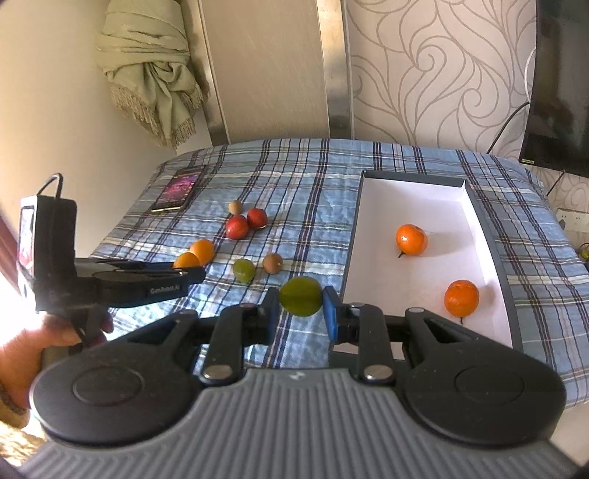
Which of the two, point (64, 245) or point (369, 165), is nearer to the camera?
point (64, 245)

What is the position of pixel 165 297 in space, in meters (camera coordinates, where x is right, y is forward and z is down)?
(-0.104, 0.191, 0.055)

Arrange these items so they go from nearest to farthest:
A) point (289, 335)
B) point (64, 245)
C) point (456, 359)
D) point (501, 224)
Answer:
point (456, 359), point (64, 245), point (289, 335), point (501, 224)

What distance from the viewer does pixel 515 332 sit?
174 mm

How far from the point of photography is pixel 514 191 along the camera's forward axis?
389 mm

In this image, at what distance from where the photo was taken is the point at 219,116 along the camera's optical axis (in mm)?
671

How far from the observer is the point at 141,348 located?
5.8 centimetres

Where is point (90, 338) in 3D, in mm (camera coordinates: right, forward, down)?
(-167, 158, 90)

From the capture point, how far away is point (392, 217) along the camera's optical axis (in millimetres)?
374

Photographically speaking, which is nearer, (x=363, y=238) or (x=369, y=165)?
(x=363, y=238)

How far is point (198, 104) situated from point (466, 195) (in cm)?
63.5

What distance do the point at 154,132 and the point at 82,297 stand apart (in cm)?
55.7

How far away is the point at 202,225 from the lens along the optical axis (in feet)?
1.368

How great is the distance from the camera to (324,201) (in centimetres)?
42.9

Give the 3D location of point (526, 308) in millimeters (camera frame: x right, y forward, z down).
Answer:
(260, 220, 93)

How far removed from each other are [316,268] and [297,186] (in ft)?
0.626

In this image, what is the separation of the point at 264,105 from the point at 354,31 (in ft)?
0.954

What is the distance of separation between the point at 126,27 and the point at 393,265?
27.51 inches

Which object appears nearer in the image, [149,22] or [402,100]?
[149,22]

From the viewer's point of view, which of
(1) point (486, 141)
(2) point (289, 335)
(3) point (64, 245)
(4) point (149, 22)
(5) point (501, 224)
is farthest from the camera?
(1) point (486, 141)

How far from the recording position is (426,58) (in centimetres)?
50.0

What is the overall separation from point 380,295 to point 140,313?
28.2 centimetres

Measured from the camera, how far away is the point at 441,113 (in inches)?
22.74
